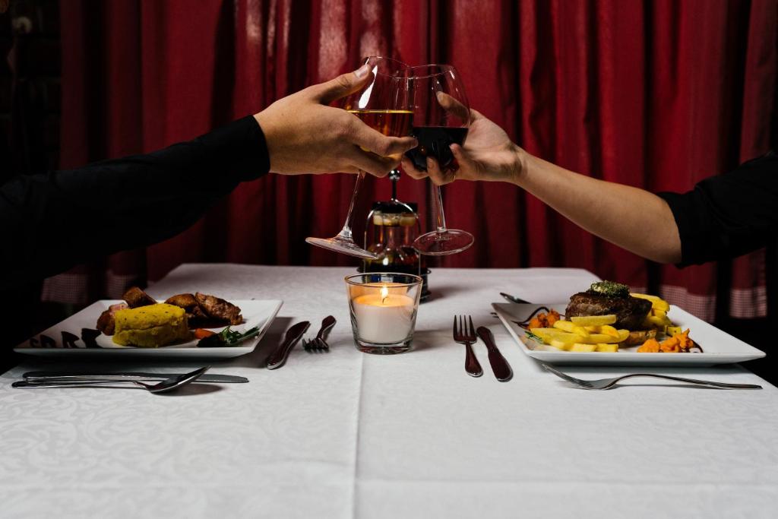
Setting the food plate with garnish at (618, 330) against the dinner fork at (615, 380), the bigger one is the food plate with garnish.
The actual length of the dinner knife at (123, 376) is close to 0.212 meters.
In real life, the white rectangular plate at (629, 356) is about 0.259 meters long.
